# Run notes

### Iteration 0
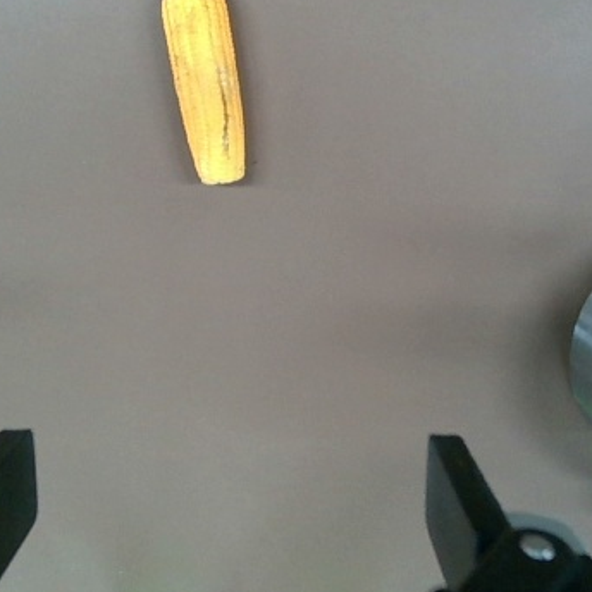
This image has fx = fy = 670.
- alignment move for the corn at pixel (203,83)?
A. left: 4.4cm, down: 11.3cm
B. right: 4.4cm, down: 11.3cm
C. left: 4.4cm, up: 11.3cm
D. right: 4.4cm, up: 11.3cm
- C. left: 4.4cm, up: 11.3cm

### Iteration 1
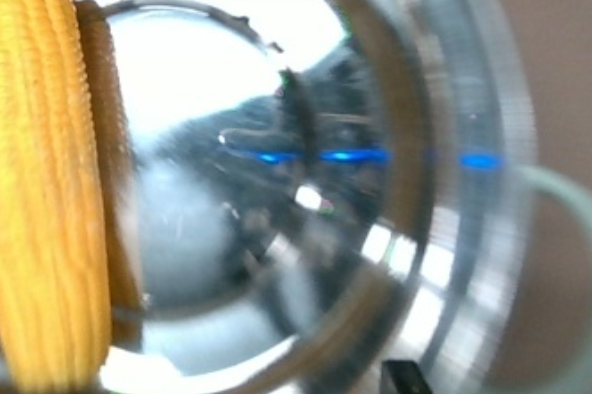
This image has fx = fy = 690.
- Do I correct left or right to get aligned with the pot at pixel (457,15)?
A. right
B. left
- A. right
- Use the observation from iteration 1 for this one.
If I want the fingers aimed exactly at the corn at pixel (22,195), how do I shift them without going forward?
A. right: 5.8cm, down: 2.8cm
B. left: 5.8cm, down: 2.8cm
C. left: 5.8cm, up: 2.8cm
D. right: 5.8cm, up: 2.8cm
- C. left: 5.8cm, up: 2.8cm
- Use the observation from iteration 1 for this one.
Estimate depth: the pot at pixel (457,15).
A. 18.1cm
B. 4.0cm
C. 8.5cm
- A. 18.1cm
